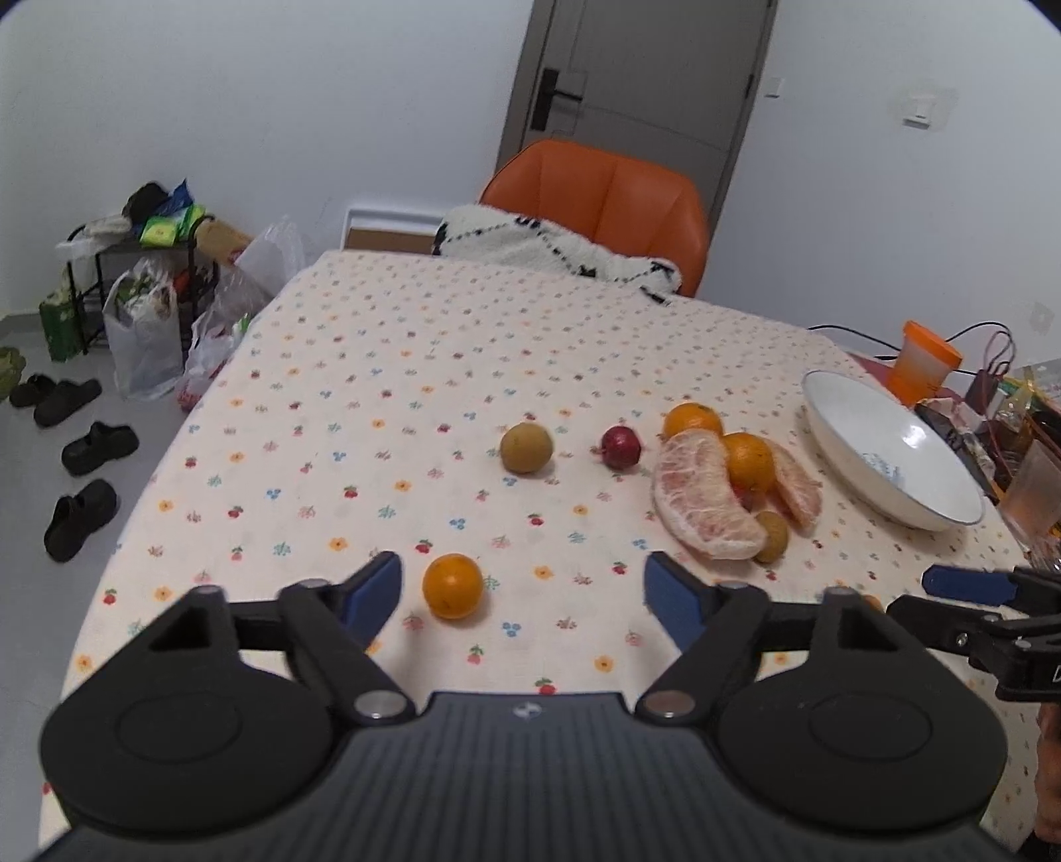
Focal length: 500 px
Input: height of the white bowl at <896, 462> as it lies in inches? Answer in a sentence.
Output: I'd say 1.6in.
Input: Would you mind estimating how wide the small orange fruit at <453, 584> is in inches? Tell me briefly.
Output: 0.9in wide.
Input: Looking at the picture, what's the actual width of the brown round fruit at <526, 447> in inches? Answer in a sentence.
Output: That'd be about 1.1in.
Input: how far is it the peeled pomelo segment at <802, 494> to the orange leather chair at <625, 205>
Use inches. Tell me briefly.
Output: roughly 34.3in
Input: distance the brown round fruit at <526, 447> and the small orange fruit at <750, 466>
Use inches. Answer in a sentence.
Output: I get 5.0in.
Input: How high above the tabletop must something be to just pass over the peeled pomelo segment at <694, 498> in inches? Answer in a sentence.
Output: Its top is 1.2in up.
